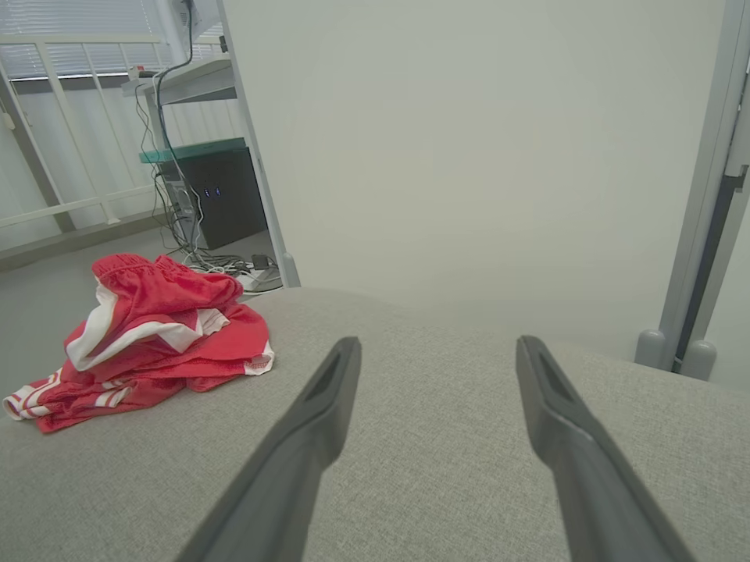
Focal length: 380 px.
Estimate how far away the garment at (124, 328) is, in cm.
34.1
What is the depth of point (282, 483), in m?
0.064
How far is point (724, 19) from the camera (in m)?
0.432
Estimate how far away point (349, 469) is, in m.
0.264
